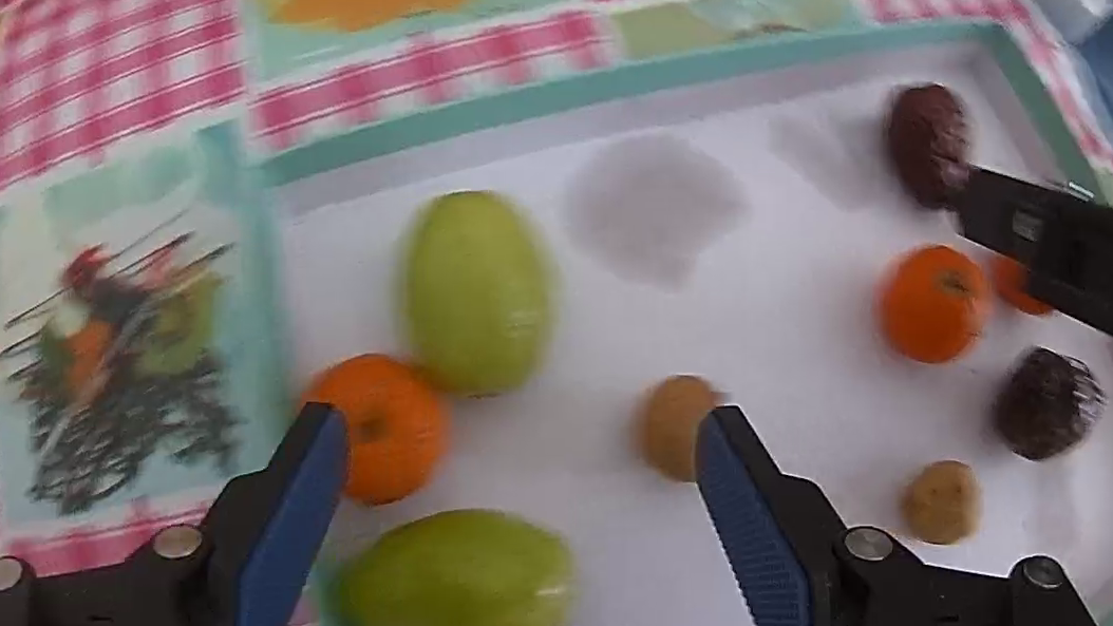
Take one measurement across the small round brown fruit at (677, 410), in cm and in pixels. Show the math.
Physical span ≈ 2.5 cm
Opposite edges: (658, 470), (689, 374)
Span in the image = √((689 - 658)² + (470 - 374)²) = 101 px
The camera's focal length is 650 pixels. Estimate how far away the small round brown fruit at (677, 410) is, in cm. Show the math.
Distance = focal length · physical span / span in the image = 650 · 2.5 / 101 = 16.1 cm
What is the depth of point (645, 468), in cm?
16.2
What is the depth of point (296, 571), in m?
0.09
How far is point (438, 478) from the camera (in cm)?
15.9
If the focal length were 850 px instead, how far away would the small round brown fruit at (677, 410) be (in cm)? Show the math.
Distance = focal length · physical span / span in the image = 850 · 2.5 / 101 = 21.0 cm
